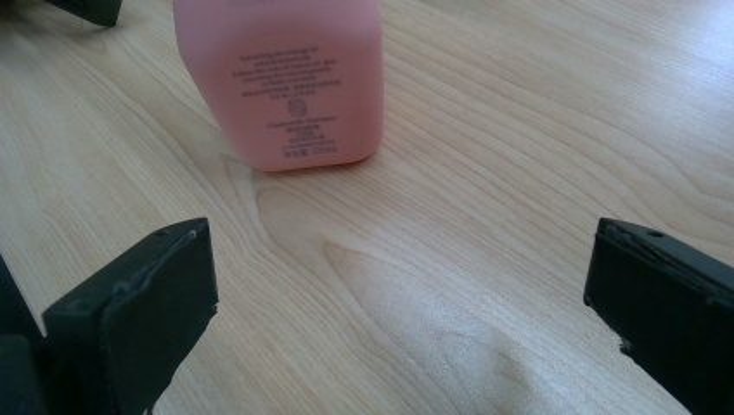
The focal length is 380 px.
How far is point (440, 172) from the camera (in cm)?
17.1
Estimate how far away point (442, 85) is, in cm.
20.1
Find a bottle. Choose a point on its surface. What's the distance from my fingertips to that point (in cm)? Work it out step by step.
Where the fingertips would meet: pixel (396, 229), depth ~ 11.2 cm
Bottle: pixel (281, 56), depth ~ 12.2 cm
Ahead = object depth - fingertip depth = 12.2 - 11.2 = 1.0 cm
Right of the fingertips ~ -3.6 cm
Down from the fingertips ~ -5.6 cm
Straight-line distance = sqrt(ahead**2 + right**2 + down**2) = sqrt(1.0**2 + (-3.6)**2 + (-5.6)**2) = 6.7 cm
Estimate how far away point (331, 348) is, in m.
0.134
